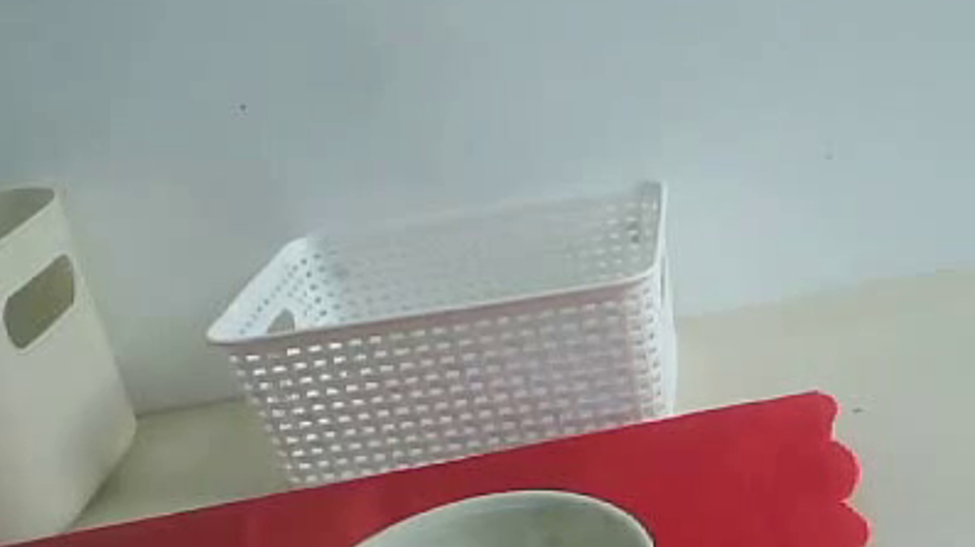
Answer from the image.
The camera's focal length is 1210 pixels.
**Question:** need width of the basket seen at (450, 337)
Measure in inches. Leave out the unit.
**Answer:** 7.9

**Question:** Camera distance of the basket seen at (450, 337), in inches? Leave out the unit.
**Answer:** 21.5

